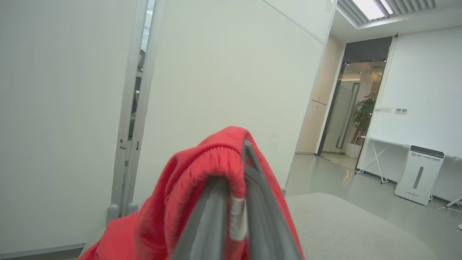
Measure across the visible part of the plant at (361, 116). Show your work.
Physical size ~ 96.3 cm
Edges: (354, 143), (367, 96)
Size in the image = sqrt((367 - 354)**2 + (143 - 96)**2) = 49 px
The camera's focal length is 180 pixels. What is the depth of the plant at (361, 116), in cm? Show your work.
Distance from the camera = focal length * physical size / size in the image = 180 * 96.3 / 49 = 353.8 cm
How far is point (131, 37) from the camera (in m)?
0.603
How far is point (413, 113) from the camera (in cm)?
217.0
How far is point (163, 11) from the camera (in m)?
0.634
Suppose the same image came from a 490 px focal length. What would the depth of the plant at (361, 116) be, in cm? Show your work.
Distance from the camera = focal length * physical size / size in the image = 490 * 96.3 / 49 = 963.0 cm
